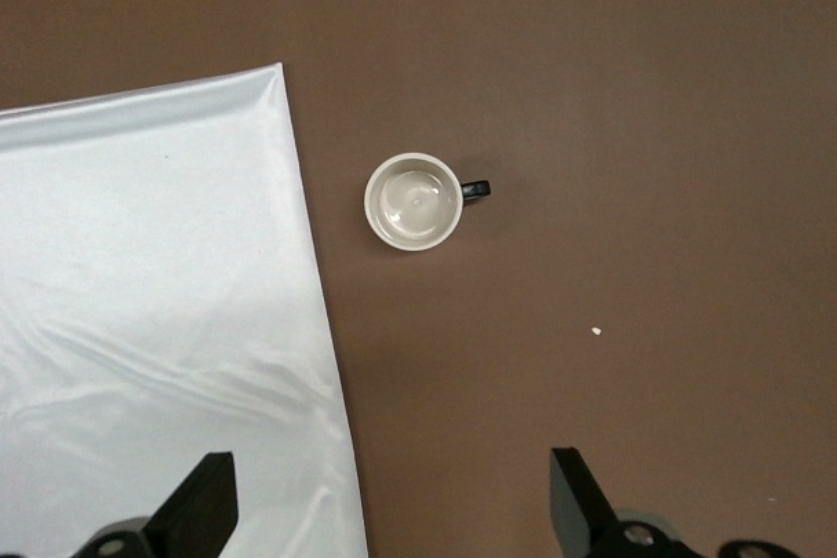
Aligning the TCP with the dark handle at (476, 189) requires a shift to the right.
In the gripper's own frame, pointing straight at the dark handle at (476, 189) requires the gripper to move up.
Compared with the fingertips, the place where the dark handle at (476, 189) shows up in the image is higher.
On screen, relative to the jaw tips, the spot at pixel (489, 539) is lower.
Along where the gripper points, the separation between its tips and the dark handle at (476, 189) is 38.3 centimeters.
